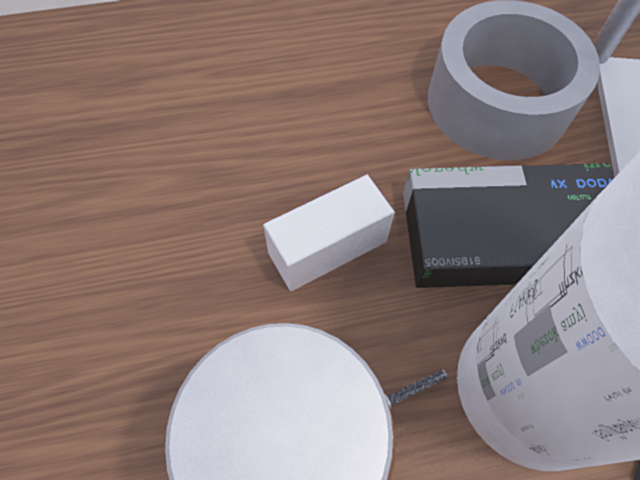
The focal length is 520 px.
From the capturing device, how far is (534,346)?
0.636 ft

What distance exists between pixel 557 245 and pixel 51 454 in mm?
268

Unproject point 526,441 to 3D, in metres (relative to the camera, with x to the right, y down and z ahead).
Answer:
(0.094, 0.092, 0.239)

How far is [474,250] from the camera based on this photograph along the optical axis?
30.0cm

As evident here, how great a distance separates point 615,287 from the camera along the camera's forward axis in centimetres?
14.2

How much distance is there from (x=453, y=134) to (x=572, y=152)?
0.086m

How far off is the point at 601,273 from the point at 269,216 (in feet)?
0.746

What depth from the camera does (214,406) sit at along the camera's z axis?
0.191 metres

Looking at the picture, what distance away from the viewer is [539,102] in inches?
12.90

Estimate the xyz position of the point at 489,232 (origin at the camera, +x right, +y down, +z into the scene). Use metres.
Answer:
(0.099, -0.004, 0.306)

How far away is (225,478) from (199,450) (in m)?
0.013

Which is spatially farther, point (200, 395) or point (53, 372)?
point (53, 372)

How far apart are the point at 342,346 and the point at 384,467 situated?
0.045 m

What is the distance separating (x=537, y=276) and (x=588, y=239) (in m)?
0.043

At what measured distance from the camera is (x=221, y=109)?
384 millimetres

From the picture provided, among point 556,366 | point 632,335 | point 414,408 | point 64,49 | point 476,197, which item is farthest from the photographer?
point 64,49

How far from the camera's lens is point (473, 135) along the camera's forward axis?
1.164 ft

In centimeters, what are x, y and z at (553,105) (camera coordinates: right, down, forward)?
(14.6, -8.4, 32.7)

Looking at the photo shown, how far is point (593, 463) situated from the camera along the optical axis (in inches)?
8.91

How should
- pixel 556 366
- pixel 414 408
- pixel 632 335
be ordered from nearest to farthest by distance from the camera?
pixel 632 335 < pixel 556 366 < pixel 414 408

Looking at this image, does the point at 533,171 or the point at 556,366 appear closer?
the point at 556,366

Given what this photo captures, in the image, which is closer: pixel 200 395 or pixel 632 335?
pixel 632 335

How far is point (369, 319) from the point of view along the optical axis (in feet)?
1.025
